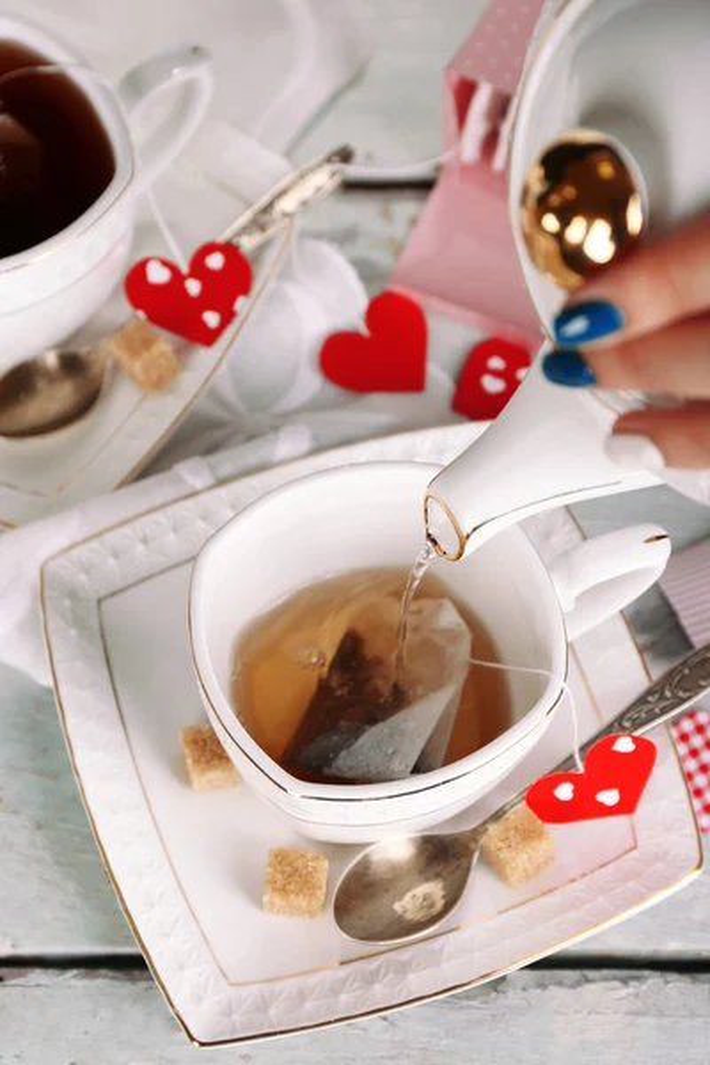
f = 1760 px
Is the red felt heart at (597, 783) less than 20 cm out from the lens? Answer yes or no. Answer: No.
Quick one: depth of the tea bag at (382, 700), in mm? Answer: 437 mm.
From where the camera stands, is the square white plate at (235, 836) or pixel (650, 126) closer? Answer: Pixel (650, 126).
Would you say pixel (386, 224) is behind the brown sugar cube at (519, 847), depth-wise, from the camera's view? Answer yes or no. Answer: Yes.
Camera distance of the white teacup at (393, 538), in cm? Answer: 44.2 cm.
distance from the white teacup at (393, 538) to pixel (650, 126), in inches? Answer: 6.2 in.
